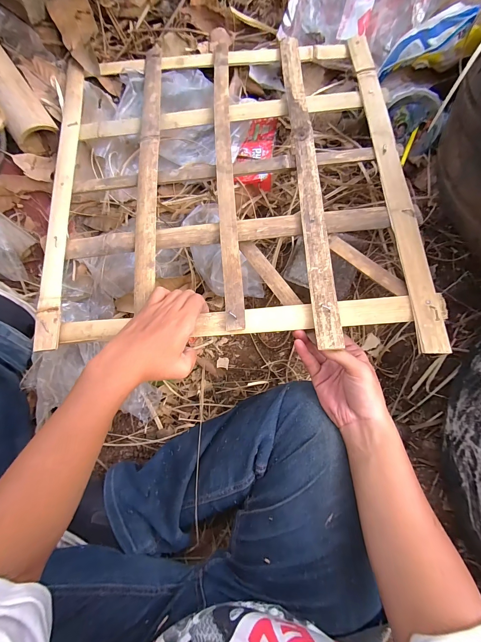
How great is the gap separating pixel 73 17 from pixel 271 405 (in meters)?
0.755

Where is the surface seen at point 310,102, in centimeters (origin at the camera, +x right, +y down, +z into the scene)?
(11.4, -35.5, 43.9)

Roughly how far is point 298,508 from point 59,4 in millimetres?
899

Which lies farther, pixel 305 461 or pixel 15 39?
pixel 15 39

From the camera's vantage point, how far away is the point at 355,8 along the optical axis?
46.1cm

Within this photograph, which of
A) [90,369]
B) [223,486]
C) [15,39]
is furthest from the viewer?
[15,39]

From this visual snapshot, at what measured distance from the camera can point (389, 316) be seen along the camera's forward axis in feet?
1.049

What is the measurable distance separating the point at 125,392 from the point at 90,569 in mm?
304

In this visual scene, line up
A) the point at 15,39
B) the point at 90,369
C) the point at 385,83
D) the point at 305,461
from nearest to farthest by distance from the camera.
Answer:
the point at 90,369
the point at 305,461
the point at 385,83
the point at 15,39

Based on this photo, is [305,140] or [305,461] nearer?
[305,461]

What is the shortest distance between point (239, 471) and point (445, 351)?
0.290m

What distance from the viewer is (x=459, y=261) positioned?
0.460 m

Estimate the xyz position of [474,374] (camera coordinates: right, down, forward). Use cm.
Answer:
(33.5, 7.7, 38.8)

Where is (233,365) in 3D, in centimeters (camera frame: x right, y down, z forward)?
(-1.2, 7.8, 47.1)

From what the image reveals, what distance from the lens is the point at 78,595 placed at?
0.346 m

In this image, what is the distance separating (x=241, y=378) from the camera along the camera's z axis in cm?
47.1

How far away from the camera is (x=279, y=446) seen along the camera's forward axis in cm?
35.2

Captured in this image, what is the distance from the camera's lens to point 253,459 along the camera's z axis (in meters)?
0.355

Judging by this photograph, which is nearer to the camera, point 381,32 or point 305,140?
point 305,140

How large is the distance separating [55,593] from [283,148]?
2.333 ft

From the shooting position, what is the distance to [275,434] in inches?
13.99

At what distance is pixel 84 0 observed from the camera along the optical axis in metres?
0.482

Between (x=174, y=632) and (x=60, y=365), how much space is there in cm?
39.7
